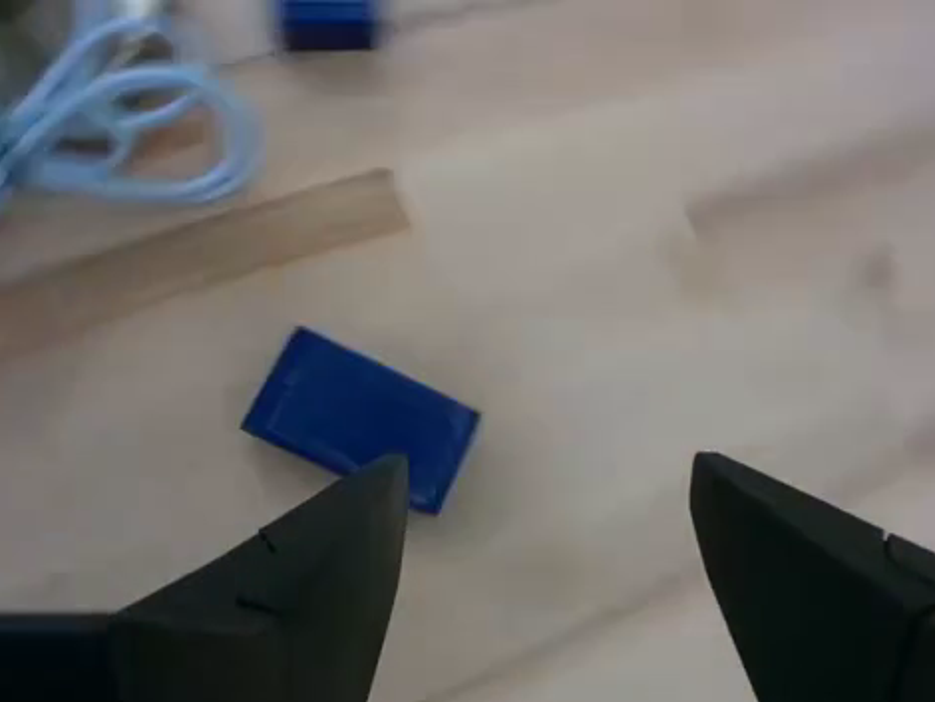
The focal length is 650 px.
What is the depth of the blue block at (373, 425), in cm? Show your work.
True size ≈ 6.0 cm
Endpoints: (267, 376), (460, 466)
Size in pixels = √((460 - 267)² + (466 - 376)²) = 213 px
Depth = focal length × true size / size in pixels = 650 × 6.0 / 213 = 18.3 cm
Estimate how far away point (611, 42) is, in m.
0.228
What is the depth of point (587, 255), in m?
0.216
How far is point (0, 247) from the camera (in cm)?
18.7
